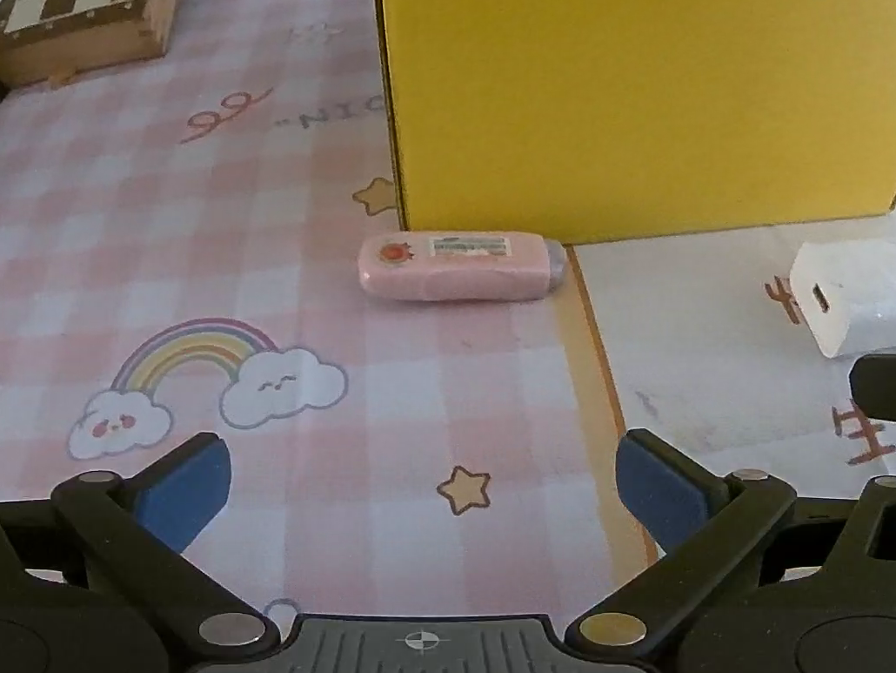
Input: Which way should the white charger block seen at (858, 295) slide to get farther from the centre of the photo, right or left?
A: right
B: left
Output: A: right
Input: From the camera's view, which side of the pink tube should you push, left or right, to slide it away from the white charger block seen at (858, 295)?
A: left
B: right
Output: B: right
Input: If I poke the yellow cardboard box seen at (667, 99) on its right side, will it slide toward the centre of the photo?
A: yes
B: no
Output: A: yes
